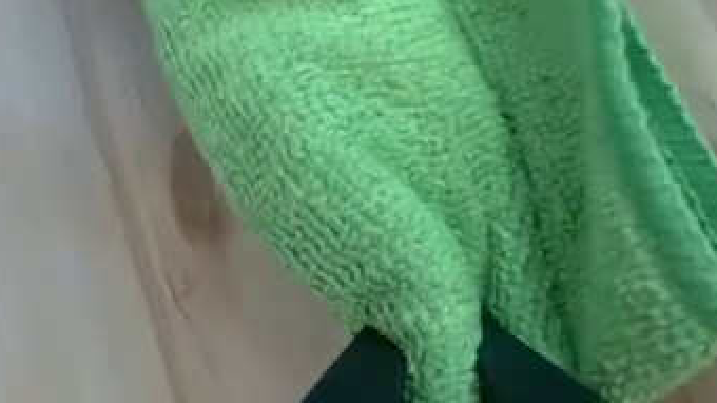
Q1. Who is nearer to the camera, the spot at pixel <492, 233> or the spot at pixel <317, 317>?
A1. the spot at pixel <492, 233>

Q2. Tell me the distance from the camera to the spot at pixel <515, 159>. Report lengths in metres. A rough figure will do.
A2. 0.11 m

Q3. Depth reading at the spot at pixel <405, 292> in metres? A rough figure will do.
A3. 0.10 m

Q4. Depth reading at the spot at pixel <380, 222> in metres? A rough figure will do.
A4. 0.10 m

